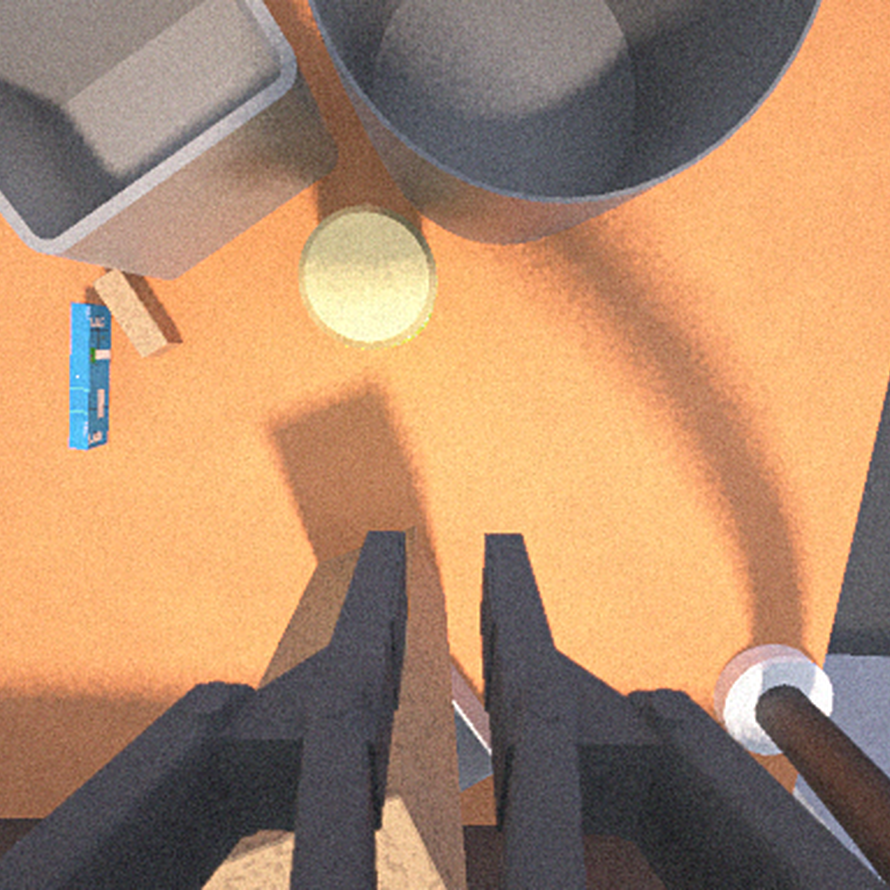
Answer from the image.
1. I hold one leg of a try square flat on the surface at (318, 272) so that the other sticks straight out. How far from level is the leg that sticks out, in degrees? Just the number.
90
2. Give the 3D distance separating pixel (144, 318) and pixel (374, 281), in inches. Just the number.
7
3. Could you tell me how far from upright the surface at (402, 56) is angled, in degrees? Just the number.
90
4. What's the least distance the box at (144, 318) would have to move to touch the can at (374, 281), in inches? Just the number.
4
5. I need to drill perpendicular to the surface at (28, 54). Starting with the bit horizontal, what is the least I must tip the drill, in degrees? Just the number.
0
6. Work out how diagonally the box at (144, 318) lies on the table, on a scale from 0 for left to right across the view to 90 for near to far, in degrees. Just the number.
61
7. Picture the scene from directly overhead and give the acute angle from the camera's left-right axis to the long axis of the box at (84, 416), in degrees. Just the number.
82
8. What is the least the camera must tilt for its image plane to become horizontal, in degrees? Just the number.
12
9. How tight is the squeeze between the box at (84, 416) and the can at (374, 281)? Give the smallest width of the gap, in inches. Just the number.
6
